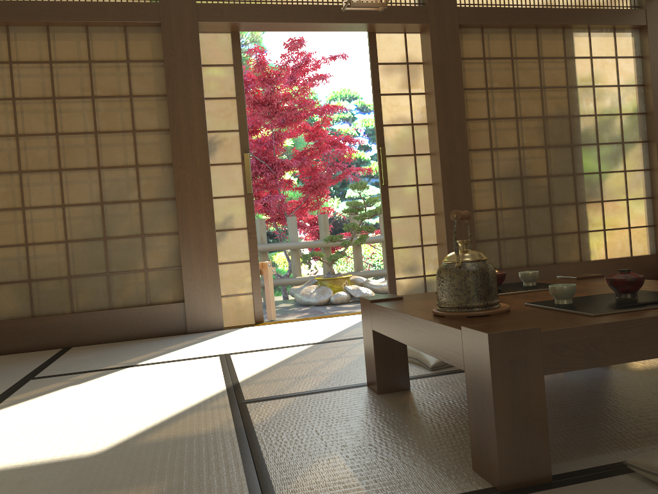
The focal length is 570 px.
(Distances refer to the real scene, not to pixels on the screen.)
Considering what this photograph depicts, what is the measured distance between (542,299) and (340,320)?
7.82ft

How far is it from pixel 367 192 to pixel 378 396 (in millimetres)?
9058

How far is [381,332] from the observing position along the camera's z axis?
199 centimetres

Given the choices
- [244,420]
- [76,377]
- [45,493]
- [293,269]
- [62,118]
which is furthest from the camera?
[293,269]

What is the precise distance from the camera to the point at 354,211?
21.8 ft

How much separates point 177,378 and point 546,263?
3.39 m

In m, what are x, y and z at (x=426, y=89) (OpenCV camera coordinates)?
(0.80, -1.29, 4.66)

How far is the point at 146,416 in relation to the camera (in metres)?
2.06

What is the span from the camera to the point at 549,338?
1280 millimetres

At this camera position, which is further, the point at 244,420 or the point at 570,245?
the point at 570,245

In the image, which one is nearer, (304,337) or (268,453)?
(268,453)

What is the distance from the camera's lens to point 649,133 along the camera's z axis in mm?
5037

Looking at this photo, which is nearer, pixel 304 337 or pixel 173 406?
pixel 173 406

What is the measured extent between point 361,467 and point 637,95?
486cm

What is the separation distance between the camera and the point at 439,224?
4621mm

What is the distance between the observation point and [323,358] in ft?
9.24

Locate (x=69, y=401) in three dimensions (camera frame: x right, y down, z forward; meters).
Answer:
(-1.08, 0.64, 2.37)

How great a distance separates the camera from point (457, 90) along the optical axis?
456cm

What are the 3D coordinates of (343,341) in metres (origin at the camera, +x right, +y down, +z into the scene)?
(0.08, 0.54, 3.25)

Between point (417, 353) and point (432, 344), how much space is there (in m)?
1.00

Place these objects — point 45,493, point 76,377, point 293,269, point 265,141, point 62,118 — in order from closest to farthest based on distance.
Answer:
1. point 45,493
2. point 76,377
3. point 62,118
4. point 293,269
5. point 265,141

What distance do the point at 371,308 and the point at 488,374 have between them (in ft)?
2.80

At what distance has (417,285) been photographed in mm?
4682
